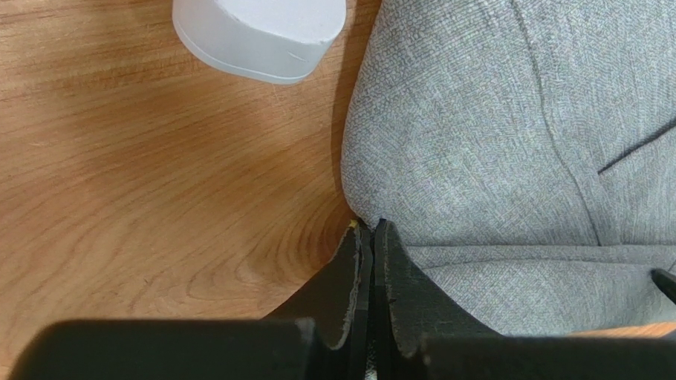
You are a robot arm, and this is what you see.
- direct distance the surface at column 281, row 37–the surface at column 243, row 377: 7 cm
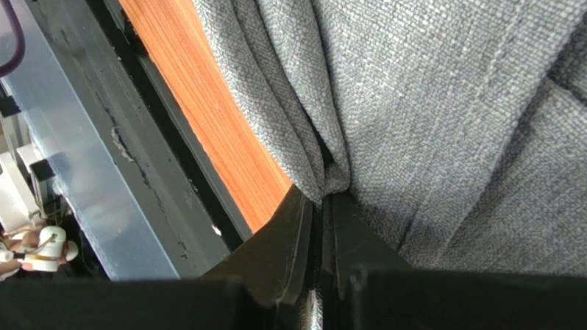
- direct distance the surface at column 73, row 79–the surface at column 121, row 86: 10 cm
